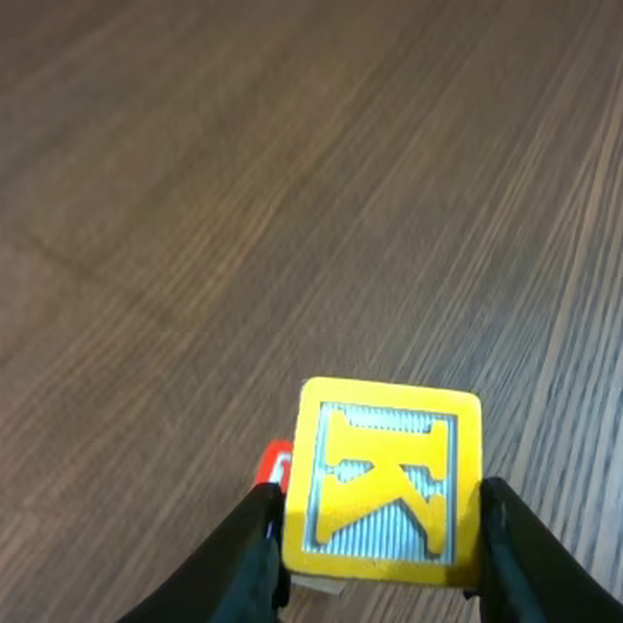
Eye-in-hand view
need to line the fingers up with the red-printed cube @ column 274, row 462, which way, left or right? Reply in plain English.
Relative to my fingers, the red-printed cube @ column 274, row 462 is on my left.
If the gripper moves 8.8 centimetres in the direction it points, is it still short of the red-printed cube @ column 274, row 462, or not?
Nope.
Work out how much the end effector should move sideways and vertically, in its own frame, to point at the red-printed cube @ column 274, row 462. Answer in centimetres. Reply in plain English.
The sideways and vertical offset from the gripper's axis to the red-printed cube @ column 274, row 462 is 2.8 centimetres to the left and 2.9 centimetres down.
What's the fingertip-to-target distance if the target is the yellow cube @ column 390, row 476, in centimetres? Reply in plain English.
Measured at the fingertips, my distance to the yellow cube @ column 390, row 476 is 1.2 centimetres.
